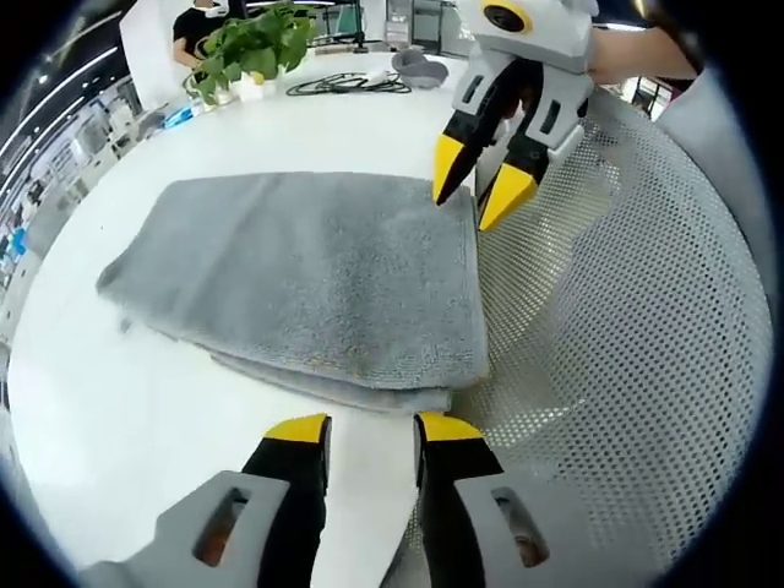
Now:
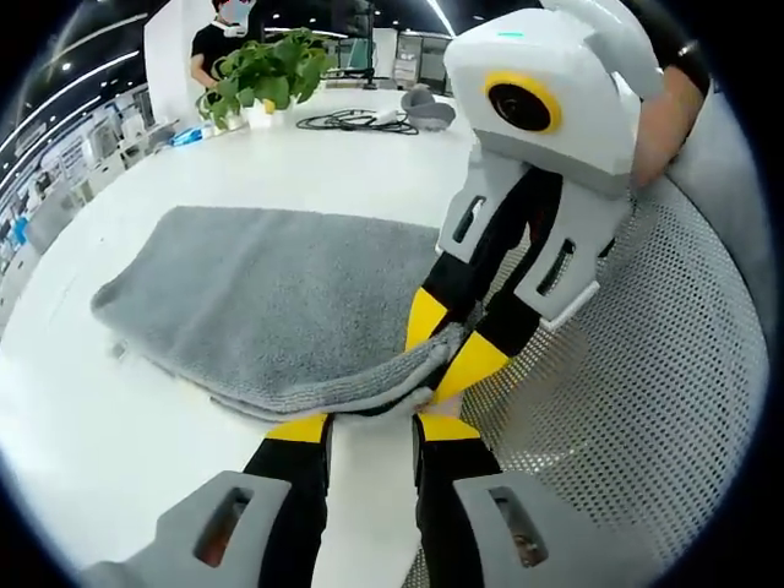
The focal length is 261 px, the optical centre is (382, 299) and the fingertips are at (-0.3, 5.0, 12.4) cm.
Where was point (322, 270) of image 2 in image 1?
[315, 225]
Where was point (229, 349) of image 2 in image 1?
[227, 309]
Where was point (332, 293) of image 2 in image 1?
[324, 246]
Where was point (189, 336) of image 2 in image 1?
[190, 301]
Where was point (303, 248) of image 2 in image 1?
[296, 206]
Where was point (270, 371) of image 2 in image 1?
[266, 325]
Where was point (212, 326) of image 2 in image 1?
[212, 289]
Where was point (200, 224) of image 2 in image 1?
[197, 195]
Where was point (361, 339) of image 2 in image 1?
[352, 287]
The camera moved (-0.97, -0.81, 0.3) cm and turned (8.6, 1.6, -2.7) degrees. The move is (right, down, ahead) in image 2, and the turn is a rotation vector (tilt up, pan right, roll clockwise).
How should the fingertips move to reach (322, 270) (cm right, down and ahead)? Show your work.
Same point in image 1: (315, 225)
Lens distortion: too large to triangulate
Depth by eye ≈ 18.9 cm
Right of the camera = (x - centre x) × depth / focal length = (322 - 382) × 18.9 / 261 = -4.3 cm
Down from the camera = (y - centre y) × depth / focal length = (270 - 299) × 18.9 / 261 = -2.1 cm
From the fingertips = (right, down, depth) - fingertips = (-4.3, -2.1, 18.9) - (-0.3, 5.0, 12.4) = (-4.0, -7.1, 6.5) cm
Between the fingers? no
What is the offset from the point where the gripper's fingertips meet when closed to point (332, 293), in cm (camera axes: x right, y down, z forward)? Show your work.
Same point in image 1: (324, 246)
Lens distortion: too large to triangulate
Depth by eye ≈ 17.6 cm
Right of the camera = (x - centre x) × depth / focal length = (332 - 382) × 17.6 / 261 = -3.4 cm
Down from the camera = (y - centre y) × depth / focal length = (293 - 299) × 17.6 / 261 = -0.4 cm
From the fingertips = (right, down, depth) - fingertips = (-3.4, -0.4, 17.6) - (-0.3, 5.0, 12.4) = (-3.1, -5.4, 5.2) cm
Between the fingers? no
